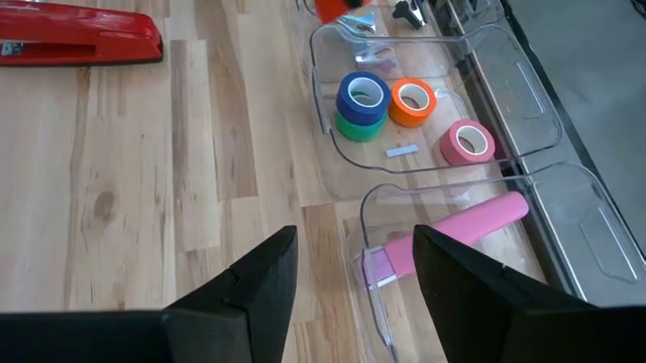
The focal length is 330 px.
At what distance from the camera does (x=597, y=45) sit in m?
2.023

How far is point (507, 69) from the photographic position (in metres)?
0.418

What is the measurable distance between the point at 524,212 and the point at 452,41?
311mm

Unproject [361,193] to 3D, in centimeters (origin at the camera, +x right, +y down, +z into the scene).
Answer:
(4.1, 1.3, 38.9)

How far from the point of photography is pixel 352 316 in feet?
1.088

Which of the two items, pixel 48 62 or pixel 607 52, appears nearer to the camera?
pixel 48 62

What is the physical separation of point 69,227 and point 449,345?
36.4 cm

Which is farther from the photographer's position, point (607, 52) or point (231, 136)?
point (607, 52)

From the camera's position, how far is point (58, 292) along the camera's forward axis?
0.292 meters

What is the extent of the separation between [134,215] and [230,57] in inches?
9.10

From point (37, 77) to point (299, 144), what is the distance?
0.305 meters

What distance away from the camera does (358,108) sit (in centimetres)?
37.3

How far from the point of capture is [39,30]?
345 mm

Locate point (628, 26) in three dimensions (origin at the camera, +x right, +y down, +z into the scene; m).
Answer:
(1.989, -1.028, 2.161)

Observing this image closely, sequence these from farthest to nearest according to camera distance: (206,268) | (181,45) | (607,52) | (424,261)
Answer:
(607,52), (181,45), (206,268), (424,261)

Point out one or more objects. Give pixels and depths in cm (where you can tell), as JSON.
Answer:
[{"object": "pink stapler", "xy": [459, 234]}, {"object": "green roll", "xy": [359, 133], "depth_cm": 40.1}]

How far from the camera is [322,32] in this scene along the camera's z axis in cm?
48.0

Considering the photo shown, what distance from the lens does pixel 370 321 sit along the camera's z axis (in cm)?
33.2
